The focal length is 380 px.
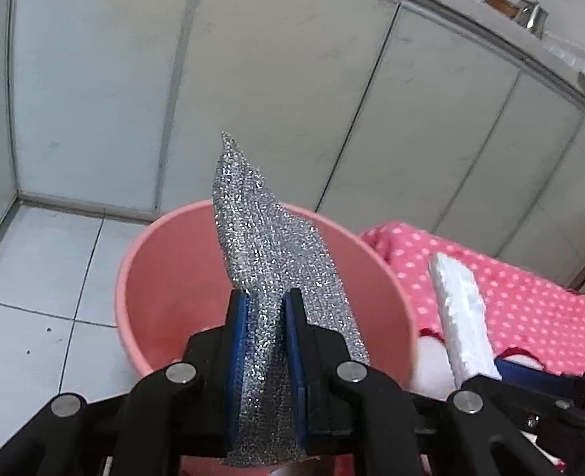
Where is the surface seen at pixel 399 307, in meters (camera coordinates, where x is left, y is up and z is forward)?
(-0.087, -0.057, 0.295)

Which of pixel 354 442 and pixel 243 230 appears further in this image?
pixel 243 230

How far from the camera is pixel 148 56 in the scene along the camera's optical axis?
0.630m

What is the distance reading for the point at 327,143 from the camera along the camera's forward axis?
0.836 metres

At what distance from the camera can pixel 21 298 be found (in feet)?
2.108

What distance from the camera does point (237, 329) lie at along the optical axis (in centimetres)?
10.0

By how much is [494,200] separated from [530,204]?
0.195 meters

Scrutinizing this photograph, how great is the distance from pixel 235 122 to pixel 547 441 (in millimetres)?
767

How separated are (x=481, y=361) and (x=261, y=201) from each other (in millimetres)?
131

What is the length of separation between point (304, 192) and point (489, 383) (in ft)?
2.631

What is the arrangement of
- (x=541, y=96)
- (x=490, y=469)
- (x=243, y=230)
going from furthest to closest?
(x=541, y=96)
(x=243, y=230)
(x=490, y=469)

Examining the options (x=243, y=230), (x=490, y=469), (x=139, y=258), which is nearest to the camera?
(x=490, y=469)

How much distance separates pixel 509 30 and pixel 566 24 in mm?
567

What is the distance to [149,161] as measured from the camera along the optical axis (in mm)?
791

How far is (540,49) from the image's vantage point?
72.2cm

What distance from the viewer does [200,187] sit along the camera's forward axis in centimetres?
86.2

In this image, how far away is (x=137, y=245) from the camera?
254mm

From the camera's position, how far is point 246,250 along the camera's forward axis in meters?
0.134

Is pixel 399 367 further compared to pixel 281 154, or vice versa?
pixel 281 154

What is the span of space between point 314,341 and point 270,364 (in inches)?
1.01

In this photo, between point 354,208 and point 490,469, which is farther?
point 354,208

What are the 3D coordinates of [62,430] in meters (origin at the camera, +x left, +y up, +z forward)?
(0.044, -0.039, 0.057)

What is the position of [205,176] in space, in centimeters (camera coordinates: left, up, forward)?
(19.8, 14.1, 84.4)
